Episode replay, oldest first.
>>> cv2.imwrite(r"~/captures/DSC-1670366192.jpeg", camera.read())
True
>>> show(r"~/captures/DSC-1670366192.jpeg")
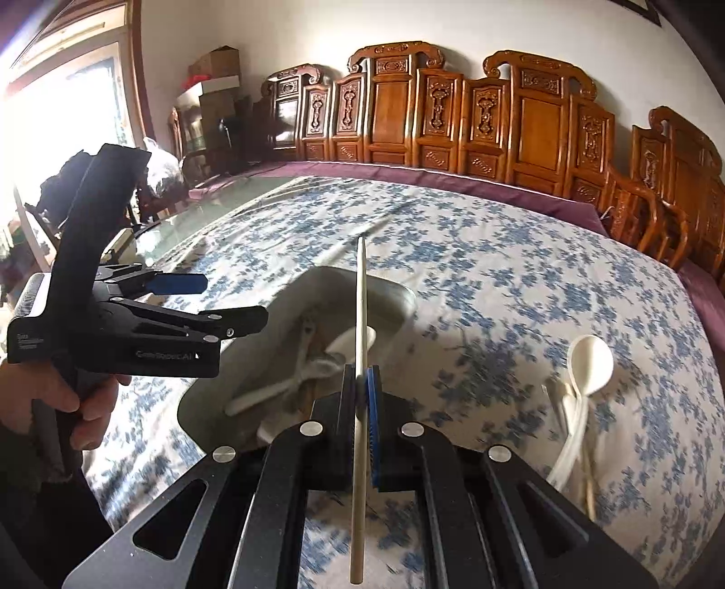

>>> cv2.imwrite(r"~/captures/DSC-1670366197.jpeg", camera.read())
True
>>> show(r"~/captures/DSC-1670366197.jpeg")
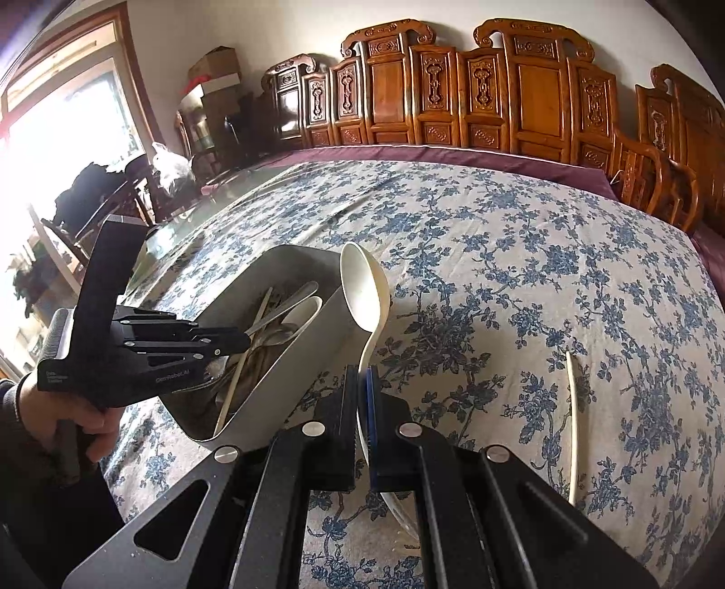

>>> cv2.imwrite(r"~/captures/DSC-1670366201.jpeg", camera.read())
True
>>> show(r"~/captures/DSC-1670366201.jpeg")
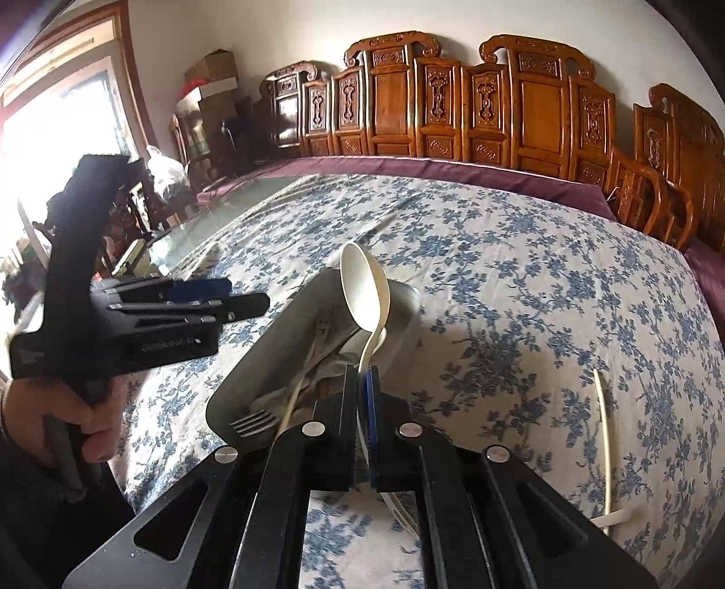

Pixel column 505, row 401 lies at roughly 0.220m from the camera.
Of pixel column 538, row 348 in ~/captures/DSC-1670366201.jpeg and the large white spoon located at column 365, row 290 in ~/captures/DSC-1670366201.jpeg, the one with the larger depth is pixel column 538, row 348 in ~/captures/DSC-1670366201.jpeg.
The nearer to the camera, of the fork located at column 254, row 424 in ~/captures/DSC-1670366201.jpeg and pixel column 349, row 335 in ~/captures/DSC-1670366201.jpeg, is the fork located at column 254, row 424 in ~/captures/DSC-1670366201.jpeg.
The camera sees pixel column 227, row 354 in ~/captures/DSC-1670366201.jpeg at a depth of 0.312m.
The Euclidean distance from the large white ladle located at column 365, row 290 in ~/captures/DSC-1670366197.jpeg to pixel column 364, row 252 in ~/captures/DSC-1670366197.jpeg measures 0.024m.
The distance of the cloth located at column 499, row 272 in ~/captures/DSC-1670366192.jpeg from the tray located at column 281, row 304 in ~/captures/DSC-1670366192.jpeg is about 0.285m.
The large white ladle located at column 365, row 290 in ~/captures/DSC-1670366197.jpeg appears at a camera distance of 0.168m.
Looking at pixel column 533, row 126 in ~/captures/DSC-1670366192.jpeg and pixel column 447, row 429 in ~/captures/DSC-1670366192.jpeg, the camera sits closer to pixel column 447, row 429 in ~/captures/DSC-1670366192.jpeg.
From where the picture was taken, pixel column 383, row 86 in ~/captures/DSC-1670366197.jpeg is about 1.048m away.
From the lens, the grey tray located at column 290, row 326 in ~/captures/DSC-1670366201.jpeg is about 0.282m away.
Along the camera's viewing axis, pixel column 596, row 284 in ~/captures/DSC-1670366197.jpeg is 0.240m out.
